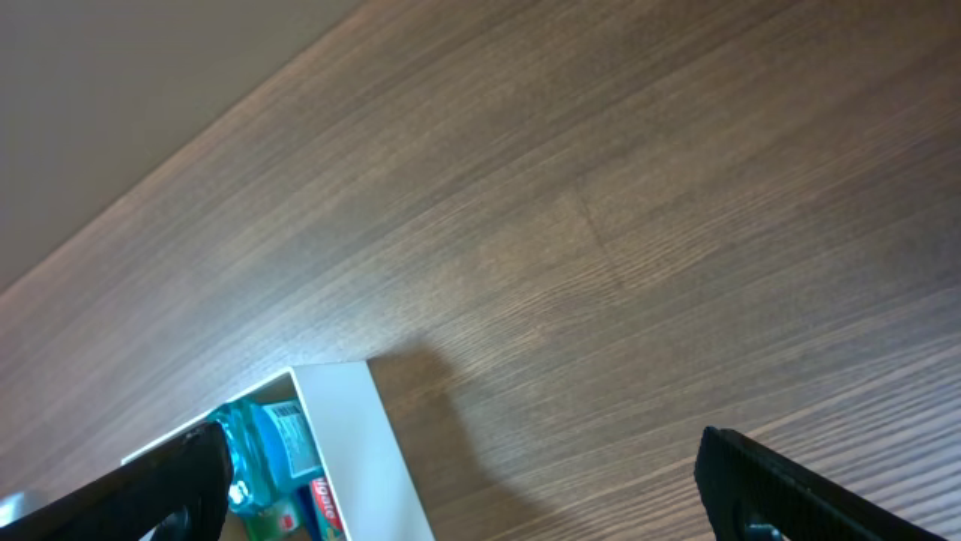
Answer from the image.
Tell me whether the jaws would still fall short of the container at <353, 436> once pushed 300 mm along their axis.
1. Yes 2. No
2. No
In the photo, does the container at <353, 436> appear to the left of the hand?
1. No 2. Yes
2. Yes
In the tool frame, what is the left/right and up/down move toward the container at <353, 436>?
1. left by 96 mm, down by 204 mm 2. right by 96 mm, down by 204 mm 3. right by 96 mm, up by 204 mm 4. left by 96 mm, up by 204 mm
1. left by 96 mm, down by 204 mm
